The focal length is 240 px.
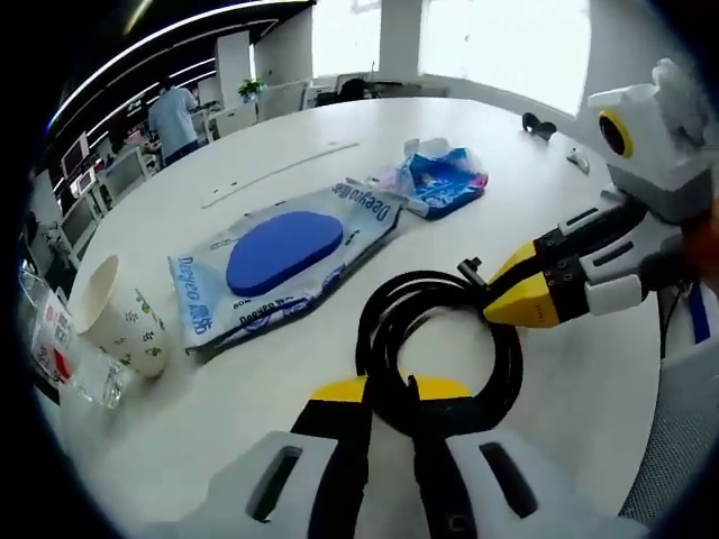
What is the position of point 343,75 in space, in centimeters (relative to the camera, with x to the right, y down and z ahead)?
(-45.2, -231.3, 198.1)

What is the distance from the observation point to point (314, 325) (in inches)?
6.06

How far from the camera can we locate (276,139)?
0.455 metres

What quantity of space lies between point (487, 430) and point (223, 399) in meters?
0.150

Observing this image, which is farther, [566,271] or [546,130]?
[546,130]

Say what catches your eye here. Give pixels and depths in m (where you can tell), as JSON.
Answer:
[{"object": "clear water bottle", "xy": [56, 359]}, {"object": "blue packet", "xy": [445, 180], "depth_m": 0.268}, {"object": "white table", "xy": [225, 416], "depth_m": 0.106}, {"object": "plastic bag", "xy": [281, 241], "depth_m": 0.189}, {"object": "paper cup", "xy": [116, 320]}]

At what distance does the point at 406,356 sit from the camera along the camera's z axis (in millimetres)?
140

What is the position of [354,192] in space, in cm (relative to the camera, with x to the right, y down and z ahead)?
(-2.9, -8.8, 23.5)

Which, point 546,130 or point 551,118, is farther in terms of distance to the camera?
point 551,118

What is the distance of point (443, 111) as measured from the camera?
71.4 centimetres

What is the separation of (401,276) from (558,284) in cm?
10.3

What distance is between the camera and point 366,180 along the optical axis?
27.0 centimetres

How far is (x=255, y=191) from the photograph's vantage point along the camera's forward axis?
28.2cm

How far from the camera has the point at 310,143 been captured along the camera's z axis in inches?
16.13

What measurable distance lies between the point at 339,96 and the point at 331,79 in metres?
1.412

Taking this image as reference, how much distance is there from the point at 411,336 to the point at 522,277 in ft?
0.278

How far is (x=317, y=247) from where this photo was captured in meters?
0.186

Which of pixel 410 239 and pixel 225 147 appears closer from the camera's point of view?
pixel 410 239
